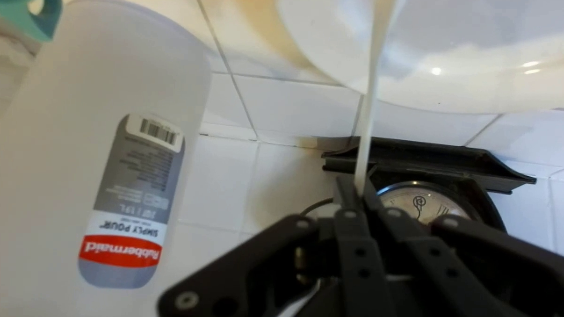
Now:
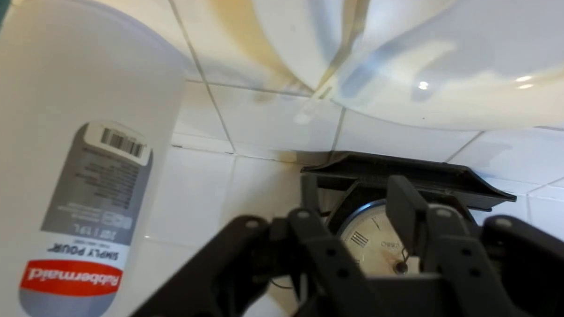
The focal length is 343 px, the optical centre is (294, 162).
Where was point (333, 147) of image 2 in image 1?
[352, 133]
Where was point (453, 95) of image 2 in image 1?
[468, 79]
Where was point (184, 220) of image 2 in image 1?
[212, 204]
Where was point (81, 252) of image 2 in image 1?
[127, 229]
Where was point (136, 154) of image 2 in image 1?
[171, 141]
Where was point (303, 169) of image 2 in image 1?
[323, 155]
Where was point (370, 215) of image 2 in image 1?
[388, 198]
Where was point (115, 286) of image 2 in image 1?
[156, 260]
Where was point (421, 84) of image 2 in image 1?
[434, 70]
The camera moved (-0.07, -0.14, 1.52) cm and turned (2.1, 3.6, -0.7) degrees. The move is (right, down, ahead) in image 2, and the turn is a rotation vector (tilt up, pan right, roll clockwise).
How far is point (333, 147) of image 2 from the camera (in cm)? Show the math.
Same point in image 1: (352, 133)
Lens distortion: small
Without the rotation = (352, 133) rotated by (-2.1, -3.6, 0.7) degrees = (330, 146)
Parallax in x = 330 - 333 = -3 px, too small to triangulate
Estimated depth ≈ 34.2 cm
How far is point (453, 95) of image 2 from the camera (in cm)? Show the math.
Same point in image 1: (468, 79)
Lens distortion: small
Without the rotation = (468, 79) rotated by (-2.1, -3.6, 0.7) degrees = (441, 96)
Parallax in x = 441 - 453 = -12 px
Pixels from centre = 441 - 294 = 147 px
Depth = (focal length · move right - pixels from centre · move ahead) / parallax = (343 · (-0.07) - 147 · 1.52) / (-12) = (-24.01 - 223.44) / (-12) = -247.45 / (-12) = 20.6 cm
